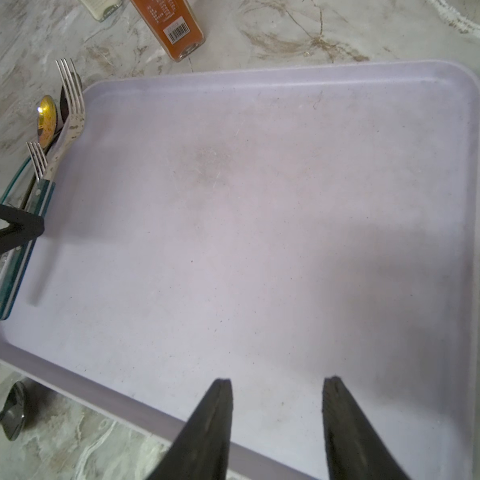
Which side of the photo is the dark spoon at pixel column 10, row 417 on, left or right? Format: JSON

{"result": "left"}

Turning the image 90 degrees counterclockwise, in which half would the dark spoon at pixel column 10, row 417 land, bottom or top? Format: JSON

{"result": "bottom"}

